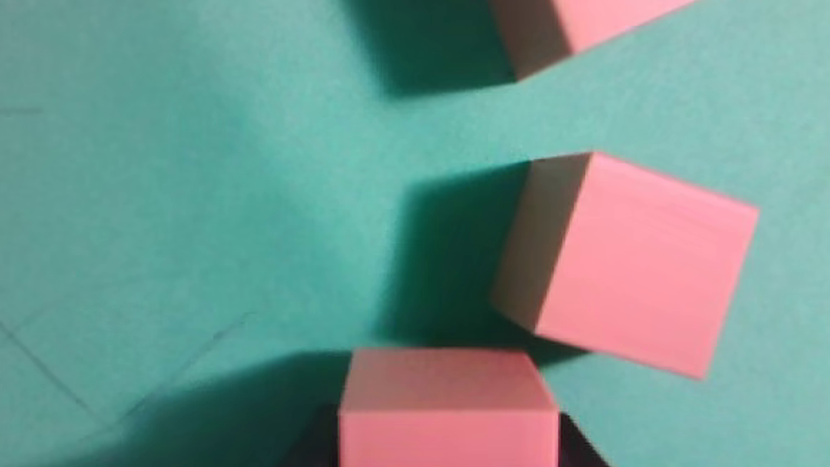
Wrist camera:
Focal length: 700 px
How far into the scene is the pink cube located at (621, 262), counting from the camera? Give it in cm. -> 11.0 cm
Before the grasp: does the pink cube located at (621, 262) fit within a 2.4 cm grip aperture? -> no
